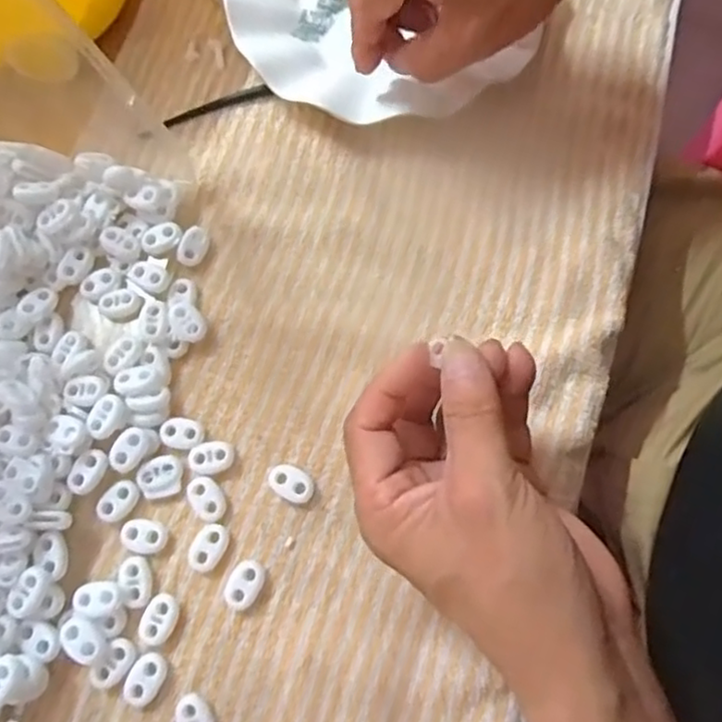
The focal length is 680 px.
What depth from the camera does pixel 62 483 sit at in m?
0.330

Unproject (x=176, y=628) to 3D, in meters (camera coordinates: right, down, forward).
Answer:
(-0.085, 0.123, 0.321)

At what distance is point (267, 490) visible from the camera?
33.3 centimetres

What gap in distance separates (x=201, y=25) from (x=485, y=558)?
0.346m

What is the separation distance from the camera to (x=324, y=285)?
36.0 centimetres

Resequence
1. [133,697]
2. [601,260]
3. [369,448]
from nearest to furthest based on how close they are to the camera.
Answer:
1. [369,448]
2. [133,697]
3. [601,260]

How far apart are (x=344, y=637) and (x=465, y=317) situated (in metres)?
0.163

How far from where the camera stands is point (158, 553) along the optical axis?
1.074 ft

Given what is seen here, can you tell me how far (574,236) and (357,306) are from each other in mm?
121

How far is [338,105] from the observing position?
0.364 m

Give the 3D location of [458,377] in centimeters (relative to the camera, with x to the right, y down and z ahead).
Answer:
(3.8, 0.6, 26.8)

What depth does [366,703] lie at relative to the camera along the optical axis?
30.9 centimetres

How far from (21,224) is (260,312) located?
0.438 ft

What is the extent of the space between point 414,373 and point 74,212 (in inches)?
8.10

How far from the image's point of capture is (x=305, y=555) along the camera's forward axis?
1.069 ft

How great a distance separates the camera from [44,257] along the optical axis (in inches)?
13.89

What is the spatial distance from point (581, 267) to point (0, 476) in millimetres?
305

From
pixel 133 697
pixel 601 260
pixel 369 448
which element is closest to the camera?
pixel 369 448

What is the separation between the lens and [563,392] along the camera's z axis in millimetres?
337

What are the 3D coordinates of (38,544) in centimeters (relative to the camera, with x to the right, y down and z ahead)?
(-15.2, 8.6, 32.3)

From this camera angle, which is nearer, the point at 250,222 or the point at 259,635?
the point at 259,635

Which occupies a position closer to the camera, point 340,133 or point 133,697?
point 133,697

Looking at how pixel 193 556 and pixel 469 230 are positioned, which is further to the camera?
pixel 469 230
